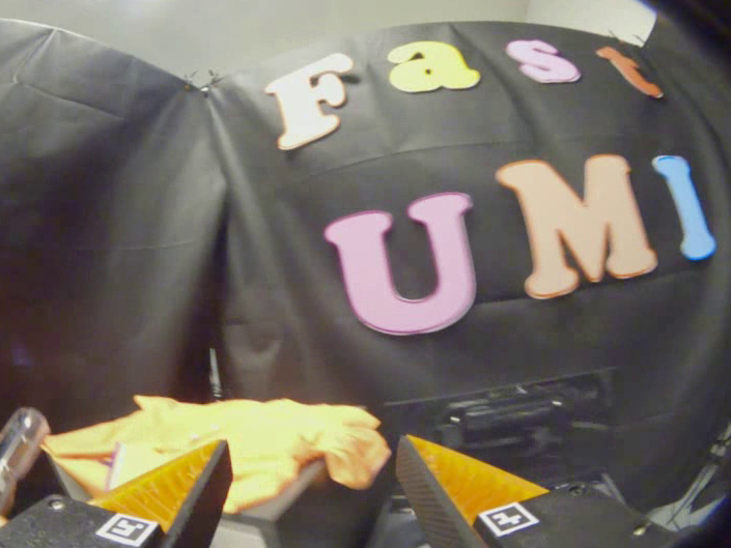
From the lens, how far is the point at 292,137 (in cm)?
77.6

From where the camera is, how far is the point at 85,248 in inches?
18.39

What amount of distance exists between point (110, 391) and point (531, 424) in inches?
26.91

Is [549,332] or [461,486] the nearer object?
[461,486]

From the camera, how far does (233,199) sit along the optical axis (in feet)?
2.581

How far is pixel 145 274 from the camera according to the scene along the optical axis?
571mm

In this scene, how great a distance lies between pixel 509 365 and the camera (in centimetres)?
60.3

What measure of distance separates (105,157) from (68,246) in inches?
9.86

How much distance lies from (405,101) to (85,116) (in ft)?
2.420

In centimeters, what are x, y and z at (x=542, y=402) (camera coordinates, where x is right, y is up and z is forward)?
(24.7, -18.8, 38.4)

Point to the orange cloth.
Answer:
(257,441)

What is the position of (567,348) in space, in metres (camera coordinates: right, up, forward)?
(0.405, -0.154, 0.572)

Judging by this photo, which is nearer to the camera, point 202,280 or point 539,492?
point 539,492

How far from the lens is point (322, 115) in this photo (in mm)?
760

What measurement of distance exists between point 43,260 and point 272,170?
0.575 metres

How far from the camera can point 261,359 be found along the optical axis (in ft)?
2.375

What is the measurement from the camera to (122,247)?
54.1 cm

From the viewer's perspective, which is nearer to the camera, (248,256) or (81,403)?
(81,403)
